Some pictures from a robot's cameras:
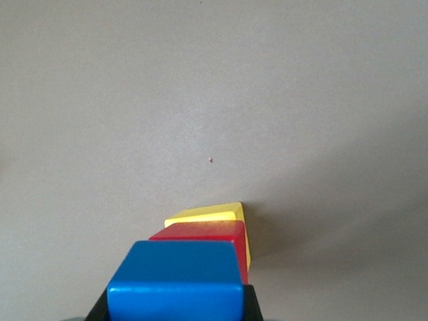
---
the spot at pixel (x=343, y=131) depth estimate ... 26.0 centimeters
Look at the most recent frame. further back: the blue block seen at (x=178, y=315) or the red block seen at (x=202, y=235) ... The red block
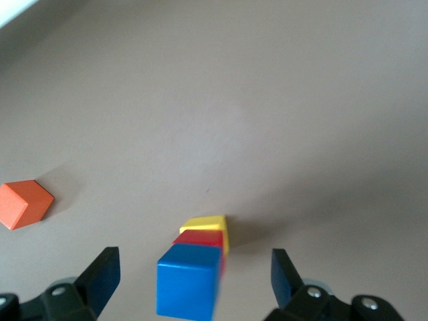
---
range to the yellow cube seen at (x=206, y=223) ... 33.2 centimeters
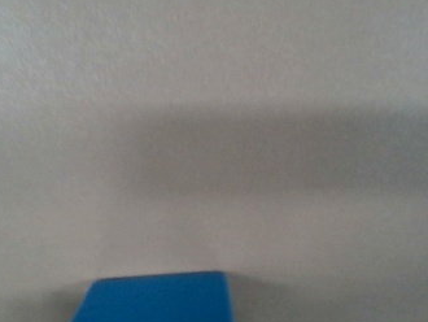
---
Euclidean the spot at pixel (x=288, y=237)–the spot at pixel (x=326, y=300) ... 2.9 centimeters
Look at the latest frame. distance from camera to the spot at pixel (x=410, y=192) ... 18.4 centimeters
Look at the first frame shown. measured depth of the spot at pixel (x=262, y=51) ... 27.0 centimeters
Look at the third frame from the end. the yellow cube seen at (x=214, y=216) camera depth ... 23.3 centimeters
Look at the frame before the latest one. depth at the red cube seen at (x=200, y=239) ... 28.5 centimeters
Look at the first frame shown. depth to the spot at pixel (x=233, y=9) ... 27.4 centimeters
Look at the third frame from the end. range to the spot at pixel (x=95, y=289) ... 30.1 centimeters
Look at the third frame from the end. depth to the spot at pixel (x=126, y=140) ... 29.2 centimeters
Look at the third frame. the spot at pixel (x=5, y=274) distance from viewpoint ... 18.3 centimeters
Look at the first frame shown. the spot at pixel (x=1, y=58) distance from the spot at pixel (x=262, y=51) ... 23.7 centimeters
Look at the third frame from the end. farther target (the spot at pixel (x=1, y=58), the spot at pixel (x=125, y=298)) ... The spot at pixel (x=1, y=58)
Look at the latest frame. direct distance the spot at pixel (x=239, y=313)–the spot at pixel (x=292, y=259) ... 2.9 centimeters
